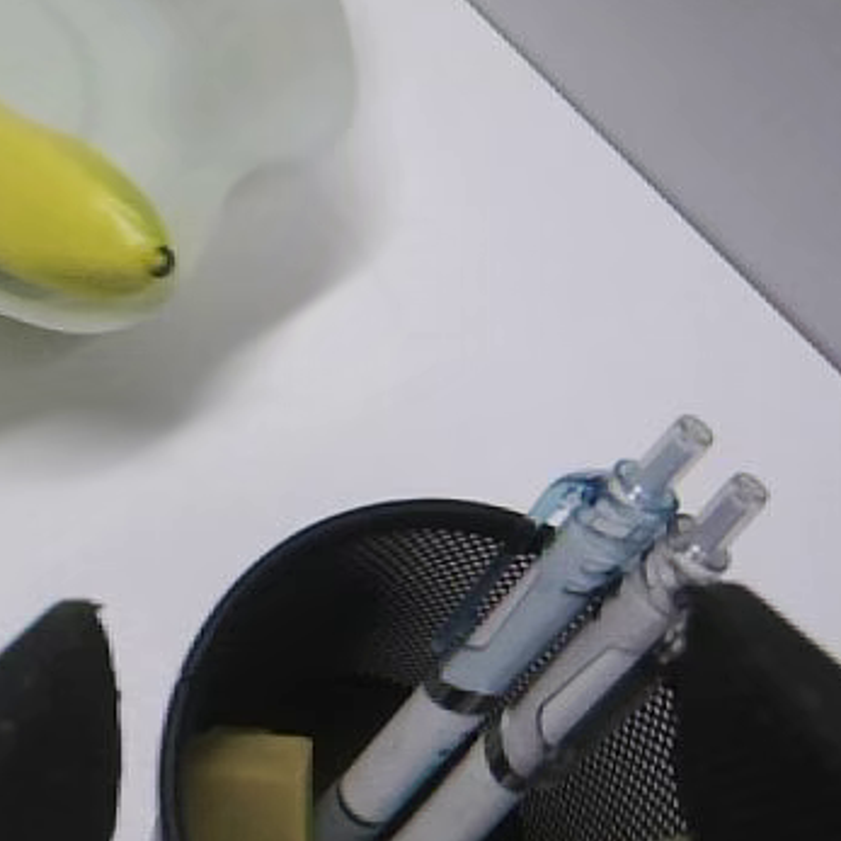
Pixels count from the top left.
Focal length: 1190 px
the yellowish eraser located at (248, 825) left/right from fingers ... 2.4 cm left
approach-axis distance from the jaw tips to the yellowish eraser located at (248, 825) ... 4.6 cm
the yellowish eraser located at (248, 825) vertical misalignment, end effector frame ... 6.1 cm down
